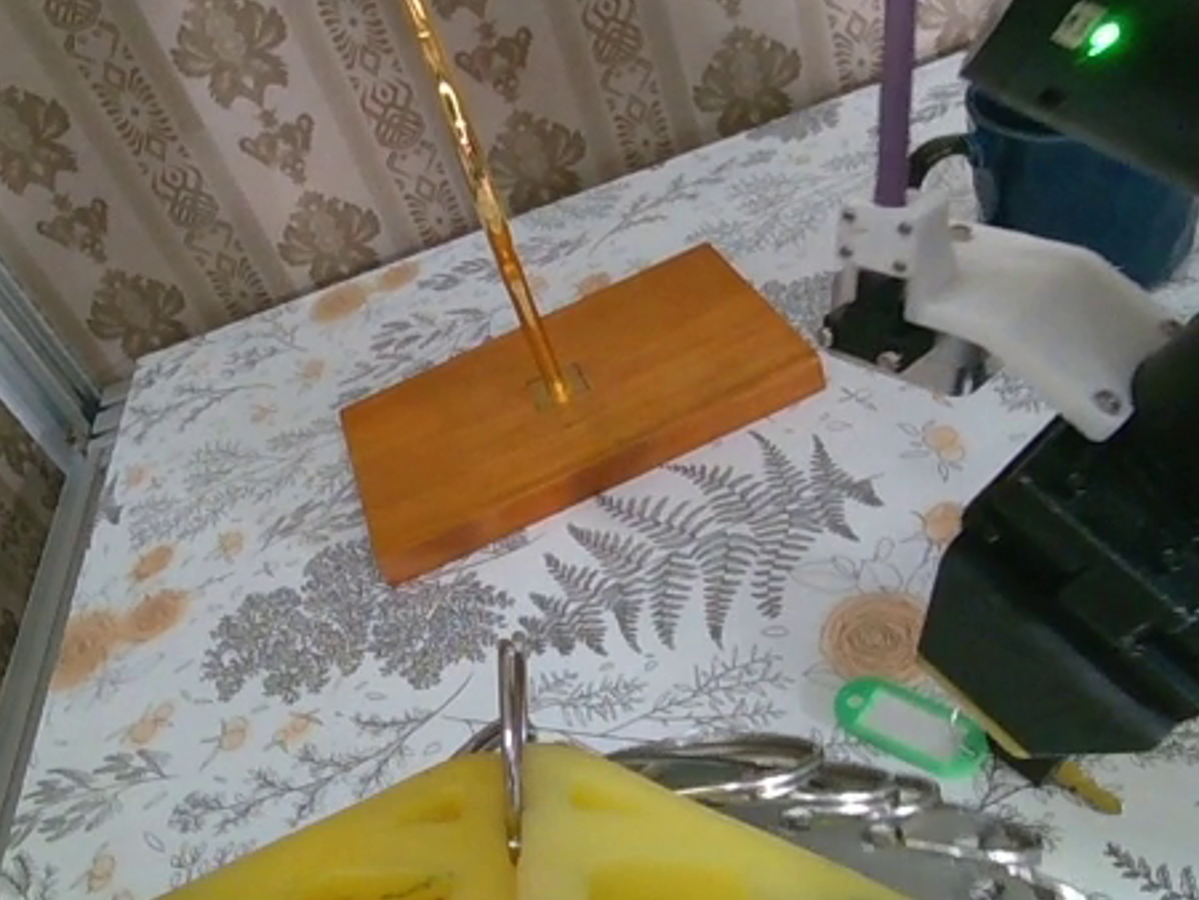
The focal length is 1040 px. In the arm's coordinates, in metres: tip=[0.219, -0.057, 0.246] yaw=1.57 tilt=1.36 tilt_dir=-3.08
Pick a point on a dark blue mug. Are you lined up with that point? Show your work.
Dark blue mug: at (1043, 182)
Going straight down, the gripper lands: below the image
Offset right in the image ≈ 0.171 m
Offset up in the image ≈ 0.323 m
Image right, in the arm's axes = (cos(yaw), sin(yaw)) = (cos(1.57), sin(1.57)) = (0.001, 1.000)
Image up, in the arm's axes = (-sin(yaw), cos(yaw)) = (-1.000, 0.001)
Move = offset right × image right + offset up × image up = 0.171 × (0.001, 1.000) + 0.323 × (-1.000, 0.001) = (-0.323, 0.171) m
Goal = tip + move = (0.219, -0.057) + (-0.323, 0.171) = (-0.104, 0.114) m
Distance to move = √((-0.323)² + 0.171²) = 0.365 m
Lined up (within 0.02 m)? 0.365 ≥ 0.02, so no
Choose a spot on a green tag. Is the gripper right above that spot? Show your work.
Green tag: at (907, 725)
Going straight down, the gripper lands: below the image
Offset right in the image ≈ 0.059 m
Offset up in the image ≈ 0.147 m
Image right, in the arm's axes = (cos(yaw), sin(yaw)) = (cos(1.57), sin(1.57)) = (0.001, 1.000)
Image up, in the arm's axes = (-sin(yaw), cos(yaw)) = (-1.000, 0.001)
Move = offset right × image right + offset up × image up = 0.059 × (0.001, 1.000) + 0.147 × (-1.000, 0.001) = (-0.147, 0.059) m
Goal = tip + move = (0.219, -0.057) + (-0.147, 0.059) = (0.072, 0.002) m
Distance to move = √((-0.147)² + 0.059²) = 0.158 m
Lined up (within 0.02 m)? 0.158 ≥ 0.02, so no
